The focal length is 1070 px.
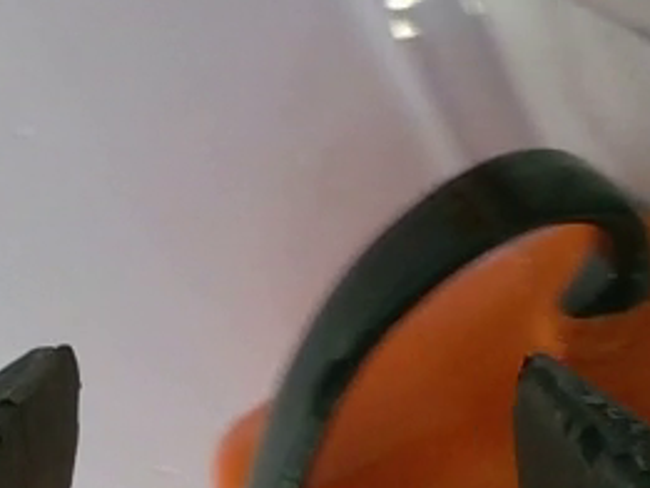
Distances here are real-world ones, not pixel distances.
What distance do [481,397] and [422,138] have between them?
0.289 feet

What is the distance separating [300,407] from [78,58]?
0.092 metres

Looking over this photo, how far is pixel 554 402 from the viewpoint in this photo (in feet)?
0.407

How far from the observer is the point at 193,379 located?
236mm

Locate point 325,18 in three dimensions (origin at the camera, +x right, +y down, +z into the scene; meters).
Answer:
(0.000, -0.044, 0.211)

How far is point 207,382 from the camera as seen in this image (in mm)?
237

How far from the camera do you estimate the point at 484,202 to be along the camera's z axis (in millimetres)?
134

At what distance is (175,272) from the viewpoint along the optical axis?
0.225 meters

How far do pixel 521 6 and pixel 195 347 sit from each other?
0.106m

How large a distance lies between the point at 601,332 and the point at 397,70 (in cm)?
8.9

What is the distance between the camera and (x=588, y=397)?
0.121 metres

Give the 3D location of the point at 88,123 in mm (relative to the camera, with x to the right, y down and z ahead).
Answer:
(-46, -23, 207)

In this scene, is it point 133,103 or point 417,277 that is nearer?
point 417,277

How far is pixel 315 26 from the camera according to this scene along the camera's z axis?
0.693ft

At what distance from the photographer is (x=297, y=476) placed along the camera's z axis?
145mm

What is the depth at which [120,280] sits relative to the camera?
0.729ft

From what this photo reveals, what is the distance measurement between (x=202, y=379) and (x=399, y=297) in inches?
4.31

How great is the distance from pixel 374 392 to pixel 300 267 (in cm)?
8.5

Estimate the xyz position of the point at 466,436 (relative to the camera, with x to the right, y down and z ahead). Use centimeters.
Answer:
(2.0, 2.7, 15.0)

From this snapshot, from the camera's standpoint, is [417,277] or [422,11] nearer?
[417,277]
